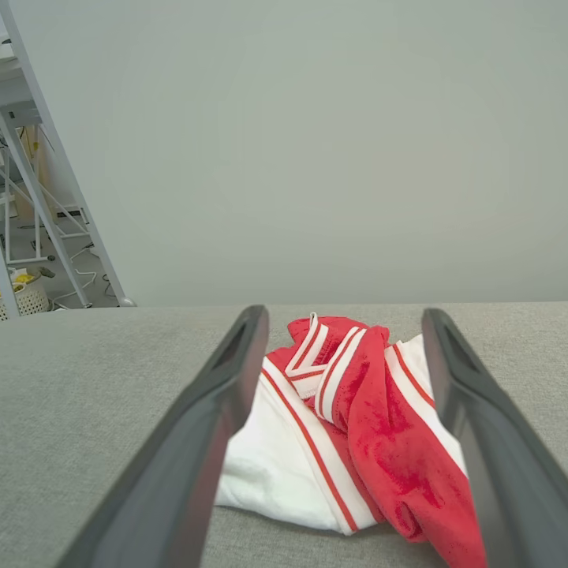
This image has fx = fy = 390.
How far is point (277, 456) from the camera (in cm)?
24.2
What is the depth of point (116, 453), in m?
0.29
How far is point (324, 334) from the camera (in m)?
0.32
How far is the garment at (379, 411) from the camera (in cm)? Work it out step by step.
Actual size ≈ 12.4 cm
Opposite edges: (348, 534), (398, 343)
Apparent size = √((398 - 348)² + (534 - 343)²) = 197 px
Depth = focal length × actual size / apparent size = 390 × 12.4 / 197 = 24.5 cm
